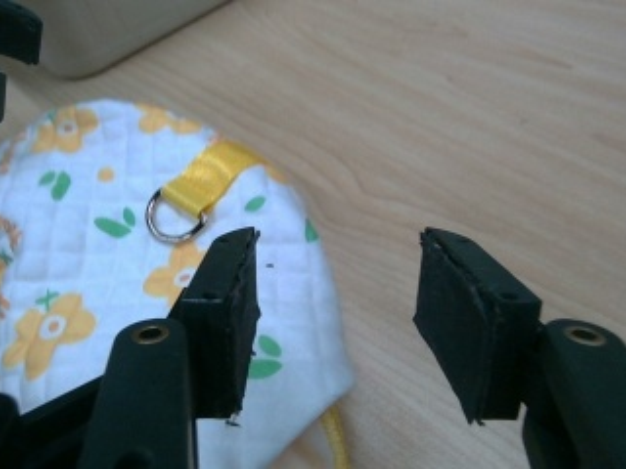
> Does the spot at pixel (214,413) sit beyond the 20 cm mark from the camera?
No
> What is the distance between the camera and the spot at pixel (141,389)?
Approximately 5.4 cm
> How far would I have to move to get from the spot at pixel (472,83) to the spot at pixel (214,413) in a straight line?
Approximately 25.7 cm
